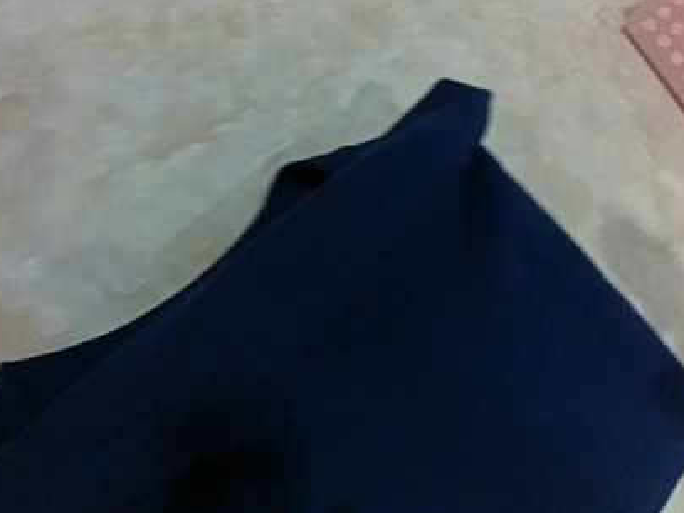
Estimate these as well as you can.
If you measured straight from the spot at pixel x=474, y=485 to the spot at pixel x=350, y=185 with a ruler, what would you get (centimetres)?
It's about 11.8 centimetres.

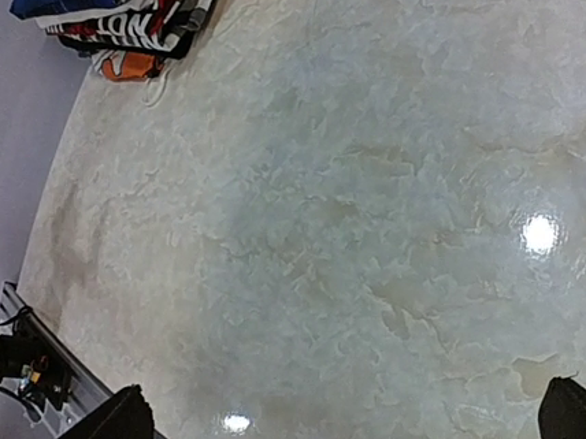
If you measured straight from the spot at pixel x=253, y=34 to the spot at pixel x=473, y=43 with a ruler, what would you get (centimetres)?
It's about 25.9 centimetres.

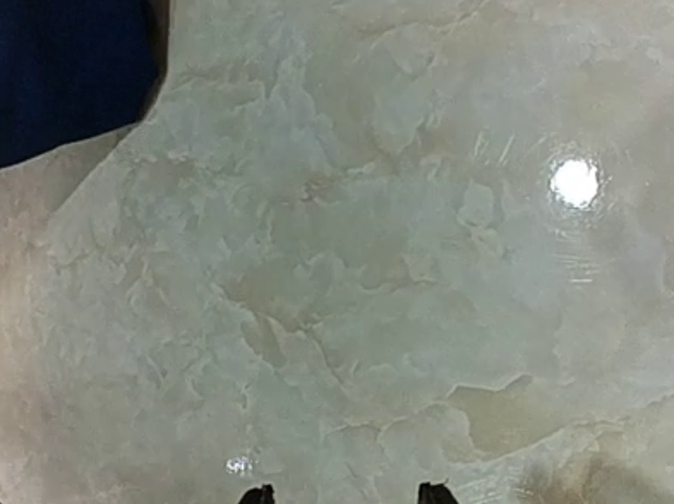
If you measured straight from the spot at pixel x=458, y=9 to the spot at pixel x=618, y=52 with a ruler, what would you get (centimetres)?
It's about 6.8 centimetres.

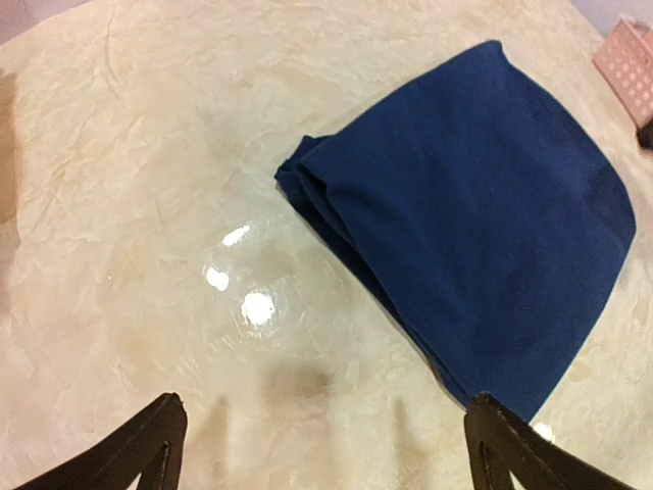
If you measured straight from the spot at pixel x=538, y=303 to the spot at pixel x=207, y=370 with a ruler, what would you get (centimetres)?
It's about 19.8 centimetres.

